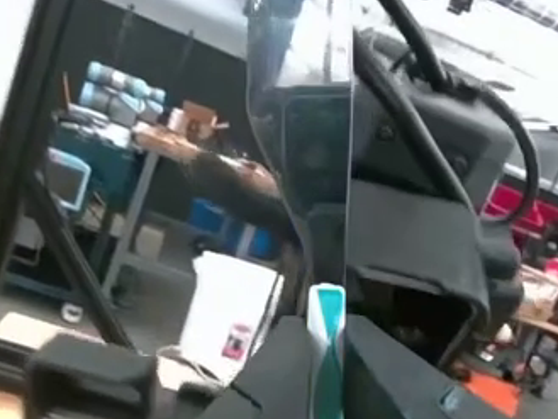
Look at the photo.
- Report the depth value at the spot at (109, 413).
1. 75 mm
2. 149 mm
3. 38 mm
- 2
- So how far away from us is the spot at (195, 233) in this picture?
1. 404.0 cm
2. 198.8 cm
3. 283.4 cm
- 3
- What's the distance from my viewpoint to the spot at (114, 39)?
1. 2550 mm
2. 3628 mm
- 2
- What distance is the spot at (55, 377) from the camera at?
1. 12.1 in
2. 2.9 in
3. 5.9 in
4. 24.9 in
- 3
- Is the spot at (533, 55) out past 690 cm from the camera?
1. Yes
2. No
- 2
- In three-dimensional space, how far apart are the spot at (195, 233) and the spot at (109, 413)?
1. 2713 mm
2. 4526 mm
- 1
